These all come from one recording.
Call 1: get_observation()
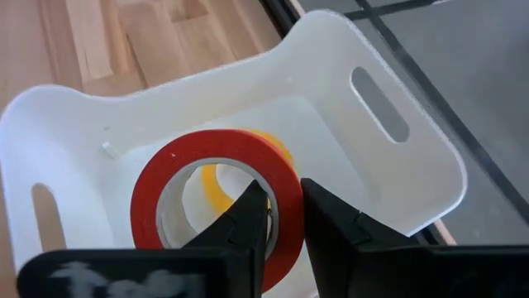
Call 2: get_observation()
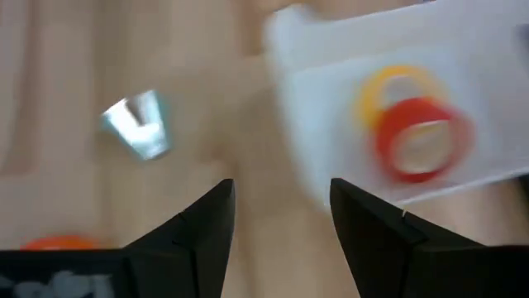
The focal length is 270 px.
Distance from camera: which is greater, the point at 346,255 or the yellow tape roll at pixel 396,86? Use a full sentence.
Out of the point at 346,255 and the yellow tape roll at pixel 396,86, the one further from the camera is the yellow tape roll at pixel 396,86.
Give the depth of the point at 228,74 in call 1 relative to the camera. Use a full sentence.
The camera sees the point at 228,74 in call 1 at a depth of 7.1 inches.
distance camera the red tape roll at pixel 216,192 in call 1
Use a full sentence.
Looking through the camera, the red tape roll at pixel 216,192 in call 1 is about 7.1 inches away.
